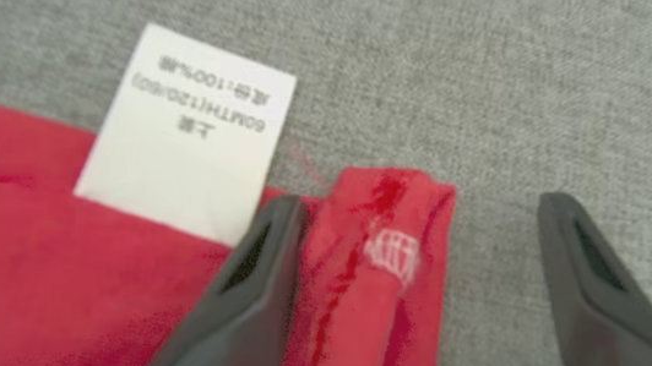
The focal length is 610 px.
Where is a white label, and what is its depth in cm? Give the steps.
Location: (197, 112)
Edge pixels: (110, 107), (267, 166)
Size in pixels = √((267 - 110)² + (166 - 107)²) = 168 px
Actual size ≈ 2.6 cm
Distance = focal length · actual size / size in pixels = 610 · 2.6 / 168 = 9.4 cm
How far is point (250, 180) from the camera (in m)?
0.095
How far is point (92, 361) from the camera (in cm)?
7.9
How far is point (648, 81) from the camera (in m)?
0.124
